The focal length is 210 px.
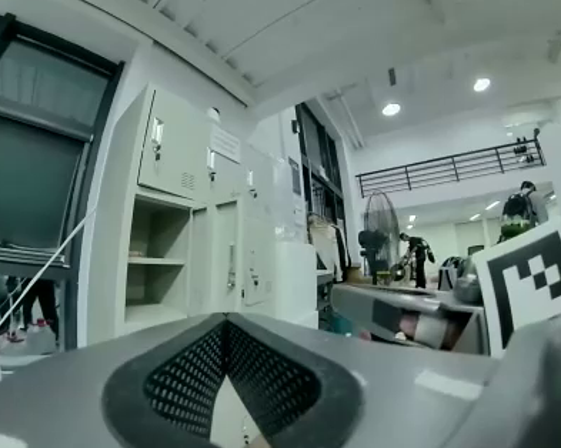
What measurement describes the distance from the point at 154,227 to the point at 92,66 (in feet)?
4.566

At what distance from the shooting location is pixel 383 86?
14.937 feet

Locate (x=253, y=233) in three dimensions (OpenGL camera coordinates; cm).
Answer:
(-14.0, -4.9, -111.9)

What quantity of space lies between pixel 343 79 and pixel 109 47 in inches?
71.97

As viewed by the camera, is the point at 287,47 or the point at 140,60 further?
the point at 287,47

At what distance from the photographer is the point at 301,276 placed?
1.443 meters

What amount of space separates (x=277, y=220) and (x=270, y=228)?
11.7 cm

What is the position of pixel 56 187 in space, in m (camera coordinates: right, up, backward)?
(-1.256, 0.203, -0.802)

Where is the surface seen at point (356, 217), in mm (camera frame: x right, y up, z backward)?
(2044, 164, -5869)

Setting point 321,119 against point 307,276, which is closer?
point 307,276

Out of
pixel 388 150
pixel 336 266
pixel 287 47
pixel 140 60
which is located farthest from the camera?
pixel 388 150

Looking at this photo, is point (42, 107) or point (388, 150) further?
point (388, 150)

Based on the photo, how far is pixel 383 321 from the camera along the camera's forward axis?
0.154 metres

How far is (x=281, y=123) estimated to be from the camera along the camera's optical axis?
8.842ft

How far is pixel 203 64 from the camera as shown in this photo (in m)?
1.425

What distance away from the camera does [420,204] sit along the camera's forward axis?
5747 mm

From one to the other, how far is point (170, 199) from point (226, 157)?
15.69 inches

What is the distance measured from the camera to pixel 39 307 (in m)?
0.697

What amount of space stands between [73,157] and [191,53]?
1185mm

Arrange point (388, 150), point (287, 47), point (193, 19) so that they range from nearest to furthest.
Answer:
point (193, 19) → point (287, 47) → point (388, 150)

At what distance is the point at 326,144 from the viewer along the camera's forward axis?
5.529 metres

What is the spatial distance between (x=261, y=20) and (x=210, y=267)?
181.2 cm

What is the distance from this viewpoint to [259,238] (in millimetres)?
1161
